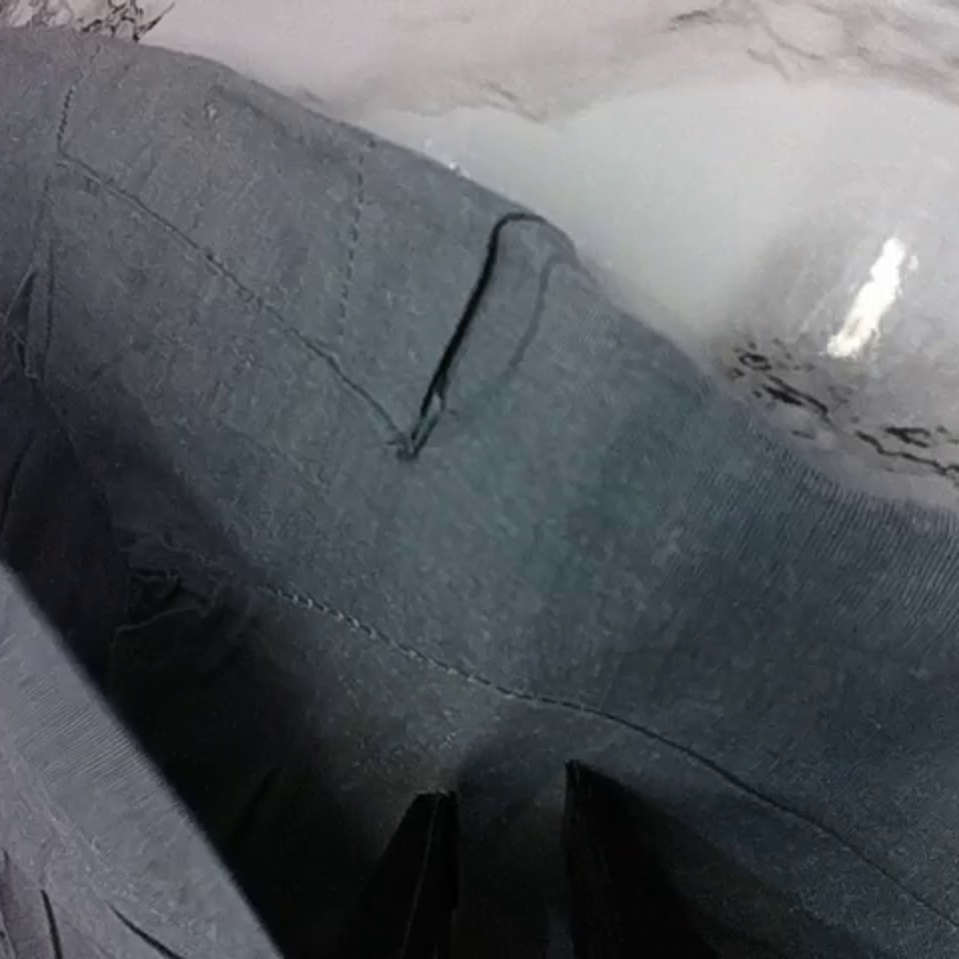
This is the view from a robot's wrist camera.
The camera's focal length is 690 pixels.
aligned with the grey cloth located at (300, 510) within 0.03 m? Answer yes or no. No.
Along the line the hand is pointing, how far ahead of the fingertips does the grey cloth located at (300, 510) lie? 28 mm along the approach axis.
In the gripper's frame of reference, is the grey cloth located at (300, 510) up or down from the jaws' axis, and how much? Shift 38 mm up.
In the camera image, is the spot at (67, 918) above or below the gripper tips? The spot at (67, 918) appears below the gripper tips in the camera image.
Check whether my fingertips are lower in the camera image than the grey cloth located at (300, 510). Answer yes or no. Yes.
